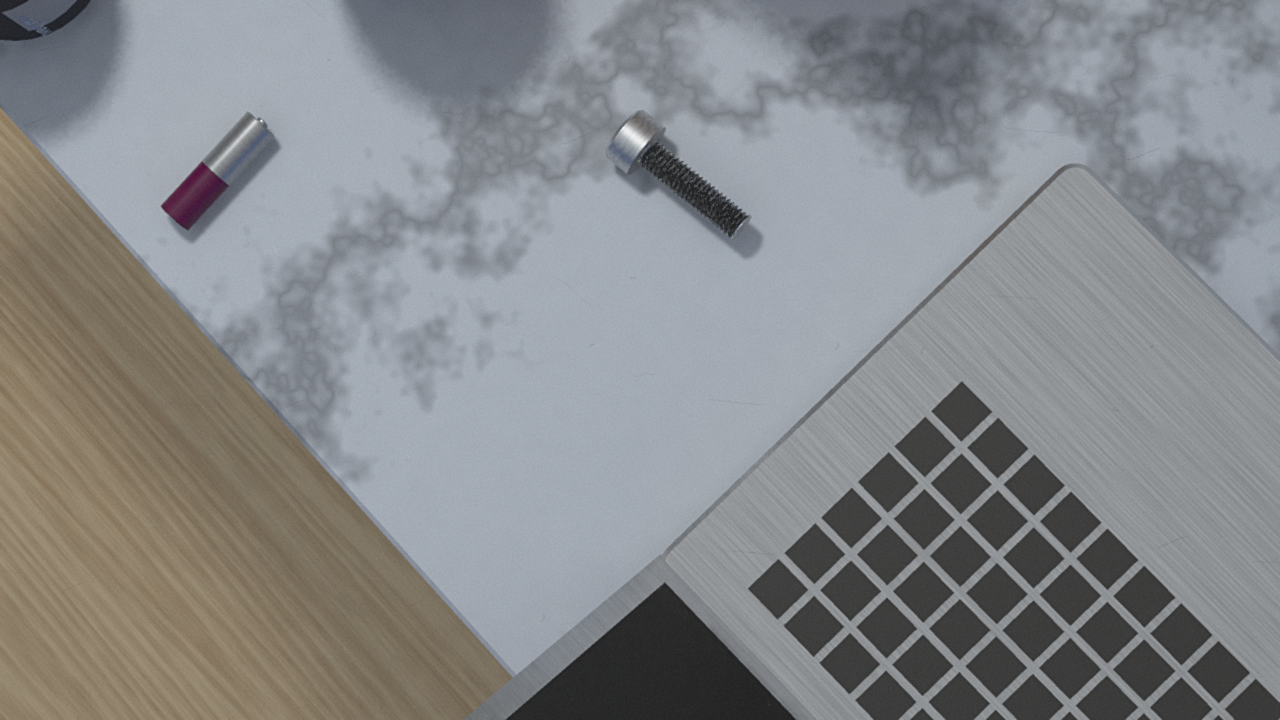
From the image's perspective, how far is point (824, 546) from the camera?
898 mm

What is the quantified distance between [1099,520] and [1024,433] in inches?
1.65

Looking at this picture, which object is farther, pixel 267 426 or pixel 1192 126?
pixel 267 426

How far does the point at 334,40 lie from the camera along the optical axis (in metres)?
0.942

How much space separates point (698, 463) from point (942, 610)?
0.351 feet

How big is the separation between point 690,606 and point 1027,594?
0.124m

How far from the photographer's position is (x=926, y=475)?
2.943 feet

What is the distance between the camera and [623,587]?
34.58 inches

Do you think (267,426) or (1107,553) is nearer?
(1107,553)

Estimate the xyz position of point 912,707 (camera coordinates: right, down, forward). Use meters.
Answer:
(0.100, 0.128, 0.891)

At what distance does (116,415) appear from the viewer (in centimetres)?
167.0

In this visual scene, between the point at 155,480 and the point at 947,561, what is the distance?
2.924 feet

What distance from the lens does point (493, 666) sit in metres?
1.636

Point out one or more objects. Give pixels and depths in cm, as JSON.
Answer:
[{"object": "battery", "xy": [217, 170], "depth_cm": 92.6}]

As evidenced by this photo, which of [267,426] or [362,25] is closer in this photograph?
[362,25]

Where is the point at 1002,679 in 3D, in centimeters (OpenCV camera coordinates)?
(13.3, 11.7, 88.9)

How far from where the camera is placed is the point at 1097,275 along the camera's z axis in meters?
0.900

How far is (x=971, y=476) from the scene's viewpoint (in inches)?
35.27
